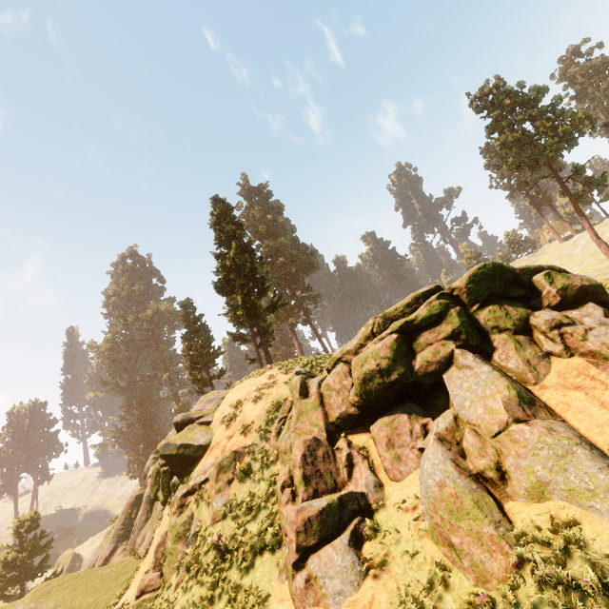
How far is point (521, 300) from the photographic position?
10031mm

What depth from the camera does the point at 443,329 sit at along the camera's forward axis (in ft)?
32.0

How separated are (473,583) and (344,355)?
772 cm

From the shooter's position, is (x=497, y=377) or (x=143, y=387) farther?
(x=143, y=387)

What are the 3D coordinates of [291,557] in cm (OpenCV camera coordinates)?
(-31, 613, 738)

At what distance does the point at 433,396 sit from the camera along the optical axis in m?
9.92

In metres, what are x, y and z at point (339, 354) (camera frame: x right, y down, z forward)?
(1.43, 2.06, 12.58)

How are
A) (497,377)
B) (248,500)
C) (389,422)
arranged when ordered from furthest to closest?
1. (248,500)
2. (389,422)
3. (497,377)

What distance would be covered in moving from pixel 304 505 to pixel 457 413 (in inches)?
185

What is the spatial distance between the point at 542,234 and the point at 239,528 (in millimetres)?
81361

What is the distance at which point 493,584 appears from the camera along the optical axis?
501cm

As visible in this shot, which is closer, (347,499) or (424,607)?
(424,607)

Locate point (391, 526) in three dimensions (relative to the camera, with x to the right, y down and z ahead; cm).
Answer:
(212, 541, 742)

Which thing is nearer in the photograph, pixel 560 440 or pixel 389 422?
pixel 560 440

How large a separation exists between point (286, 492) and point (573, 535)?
6741mm

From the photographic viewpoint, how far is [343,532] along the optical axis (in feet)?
24.8

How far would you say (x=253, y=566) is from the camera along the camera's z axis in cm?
891

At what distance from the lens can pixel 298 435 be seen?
11.8m

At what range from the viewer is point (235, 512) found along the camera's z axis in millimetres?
10961

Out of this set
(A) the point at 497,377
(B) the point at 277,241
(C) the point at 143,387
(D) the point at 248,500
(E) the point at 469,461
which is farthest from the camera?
(C) the point at 143,387

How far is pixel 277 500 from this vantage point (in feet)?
33.8

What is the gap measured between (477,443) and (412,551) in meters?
2.70

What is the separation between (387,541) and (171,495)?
1311 cm
